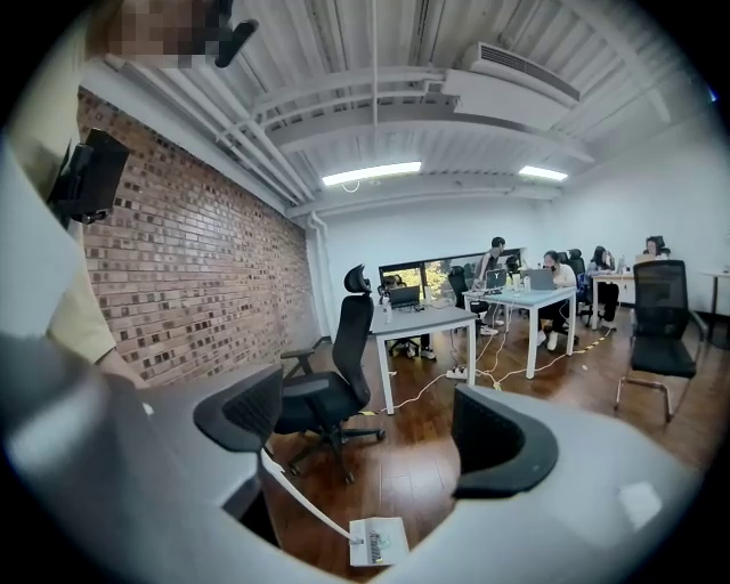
Q1. Distance of the white desk at (416, 322) from the lens? No need to be exact.
A1. roughly 1.3 metres

Q2. What's the z-distance of the laptop at (403, 295) from the camera? No need to be exact.
A2. roughly 1.9 metres

Q3. Say the depth of the point at (299, 236). No need to be exact.
A3. roughly 3.0 metres

Q4. Which one's further back, the point at (212, 319) or the point at (452, 189)?
A4. the point at (452, 189)

